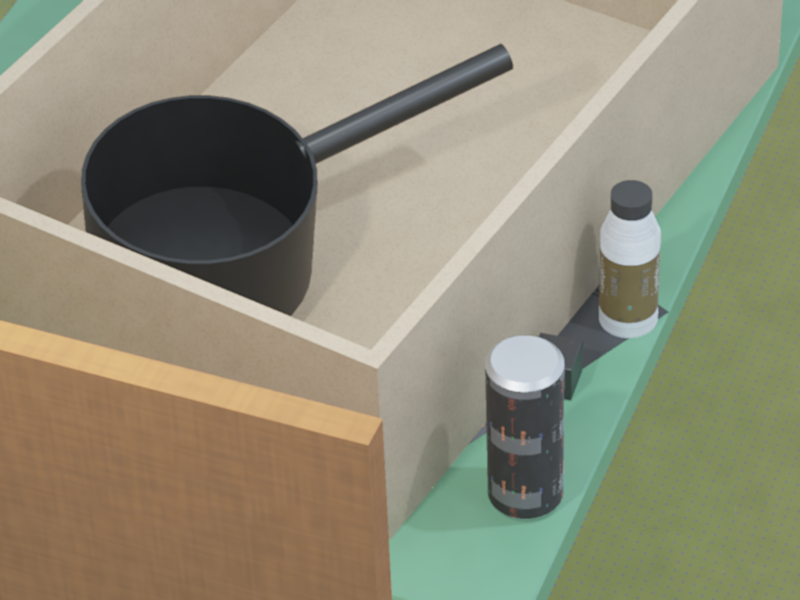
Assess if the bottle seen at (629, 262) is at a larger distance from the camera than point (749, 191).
No.
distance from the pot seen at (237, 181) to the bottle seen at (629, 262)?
0.31 m.
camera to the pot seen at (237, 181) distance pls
2.25 m.
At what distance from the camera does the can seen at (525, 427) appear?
2.00 m.
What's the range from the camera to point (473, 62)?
2.19 m.
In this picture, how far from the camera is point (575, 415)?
2.14 m.
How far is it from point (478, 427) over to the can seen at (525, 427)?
0.13 m.
